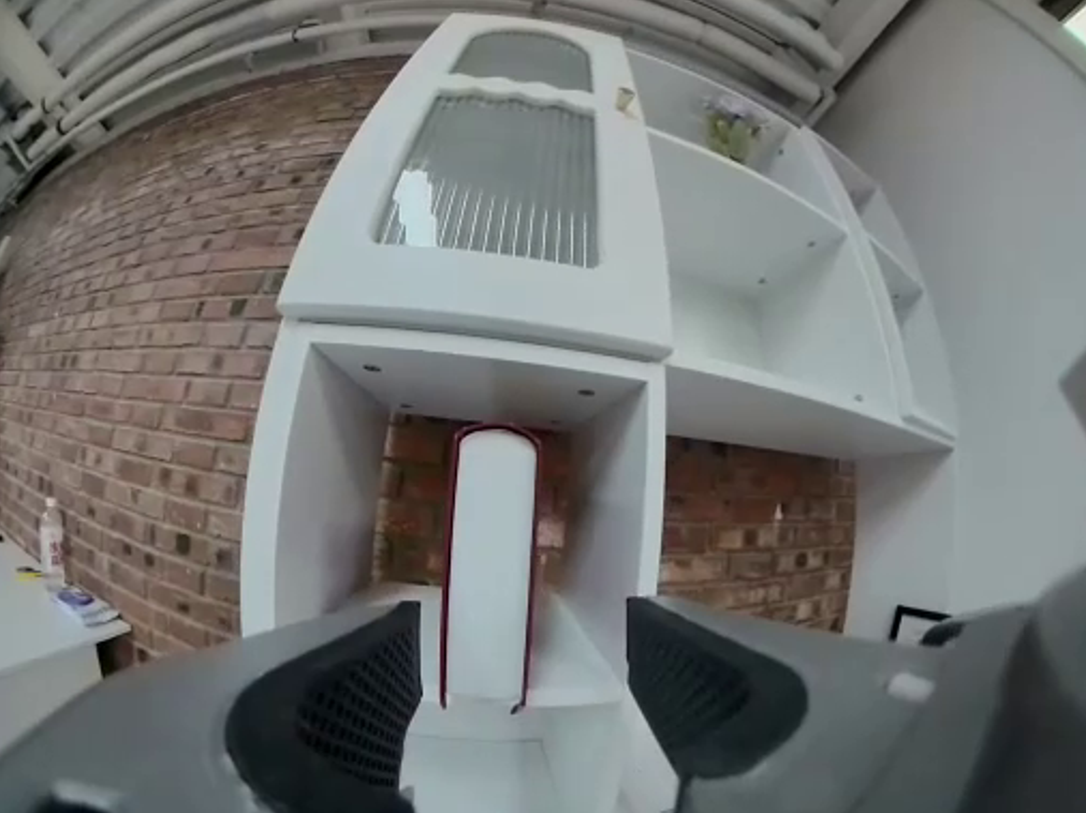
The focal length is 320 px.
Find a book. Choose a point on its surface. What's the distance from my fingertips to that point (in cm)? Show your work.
Where the fingertips would meet: pixel (548, 595), depth ≈ 11.0 cm
Book: pixel (490, 556), depth ≈ 17.5 cm
Forward = object depth − fingertip depth = 17.5 − 11.0 = 6.5 cm
Right of the fingertips ≈ -2.8 cm
Down from the fingertips ≈ 0.8 cm
Straight-line distance = √(forward² + right² + down²) = √(6.5² + (-2.8)² + 0.8²) = 7.1 cm
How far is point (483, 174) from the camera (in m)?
0.236
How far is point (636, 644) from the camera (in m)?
0.085
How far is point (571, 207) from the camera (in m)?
0.239
